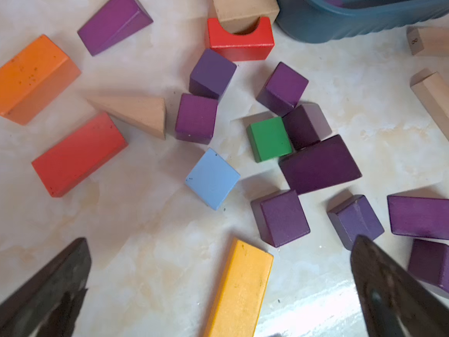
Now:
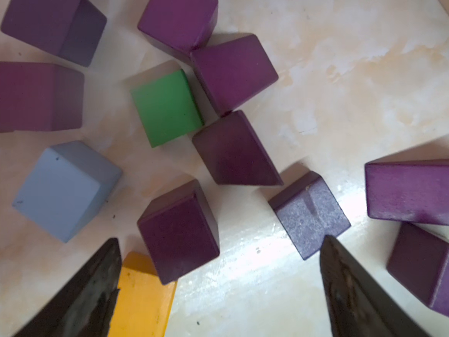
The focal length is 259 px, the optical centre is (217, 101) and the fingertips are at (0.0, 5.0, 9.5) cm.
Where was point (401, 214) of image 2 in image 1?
[413, 231]
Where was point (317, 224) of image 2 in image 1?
[363, 228]
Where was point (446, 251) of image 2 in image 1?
[445, 250]
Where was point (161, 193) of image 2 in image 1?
[257, 196]
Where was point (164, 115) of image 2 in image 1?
[269, 143]
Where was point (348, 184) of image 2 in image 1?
[377, 207]
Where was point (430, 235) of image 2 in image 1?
[433, 242]
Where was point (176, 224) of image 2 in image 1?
[286, 206]
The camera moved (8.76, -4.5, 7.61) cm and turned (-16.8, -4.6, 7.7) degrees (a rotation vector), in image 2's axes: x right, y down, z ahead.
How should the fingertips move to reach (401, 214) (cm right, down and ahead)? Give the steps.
Match in image 1: (413, 231)
Lens distortion: small
Without the rotation = (413, 231) rotated by (16.8, 4.6, -7.7) degrees = (440, 124)
Disparity in y = 124 - 214 = -90 px
Pixels from centre = 124 - 101 = 23 px
Depth = (focal length × move down - pixels from centre × move ahead) / disparity = (259 × (-4.5) - 23 × 7.61) / (-90) = (-1165.5 - 175.03) / (-90) = -1340.53 / (-90) = 14.9 cm
Right of the camera ≈ 10.6 cm
Down from the camera ≈ 6.1 cm
Offset = (right, down, depth) - fingertips = (10.6, 6.1, 14.9) - (0.0, 5.0, 9.5) = (10.6, 1.1, 5.4) cm
Is that point where the fingertips would close? no
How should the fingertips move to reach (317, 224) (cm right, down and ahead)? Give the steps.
Match in image 1: (363, 228)
Lens distortion: small
Without the rotation = (363, 228) rotated by (16.8, 4.6, -7.7) degrees = (388, 127)
Disparity in y = 127 - 224 = -97 px
Pixels from centre = 127 - 101 = 26 px
Depth = (focal length × move down - pixels from centre × move ahead) / disparity = (259 × (-4.5) - 26 × 7.61) / (-97) = (-1165.5 - 197.86) / (-97) = -1363.36 / (-97) = 14.1 cm
Right of the camera ≈ 5.5 cm
Down from the camera ≈ 6.3 cm
Offset = (right, down, depth) - fingertips = (5.5, 6.3, 14.1) - (0.0, 5.0, 9.5) = (5.5, 1.3, 4.6) cm
Is that point where the fingertips would close? no
